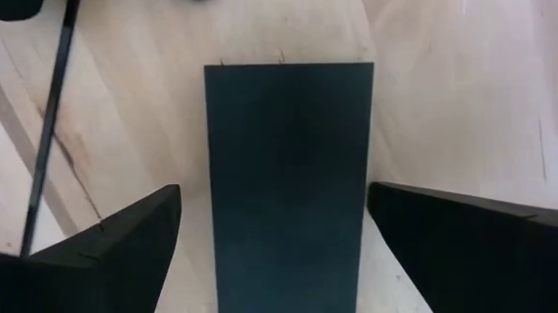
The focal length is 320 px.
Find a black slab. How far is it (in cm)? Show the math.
Pixel: (288, 111)
Edges: (212, 190), (364, 188)
Apparent size = √((364 - 212)² + (190 - 188)²) = 152 px
Physical size ≈ 4.7 cm
Depth = focal length · physical size / apparent size = 320 · 4.7 / 152 = 9.9 cm
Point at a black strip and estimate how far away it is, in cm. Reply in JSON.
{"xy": [43, 172], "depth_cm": 11.2}
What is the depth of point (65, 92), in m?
0.103
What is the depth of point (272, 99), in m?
0.091
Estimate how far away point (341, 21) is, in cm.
8.9
